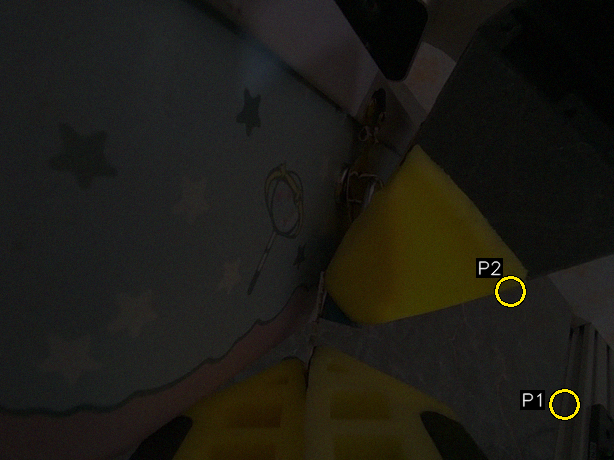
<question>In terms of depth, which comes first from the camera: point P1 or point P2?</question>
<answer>point P1</answer>
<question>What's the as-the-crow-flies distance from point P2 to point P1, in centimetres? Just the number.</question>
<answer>13.8</answer>
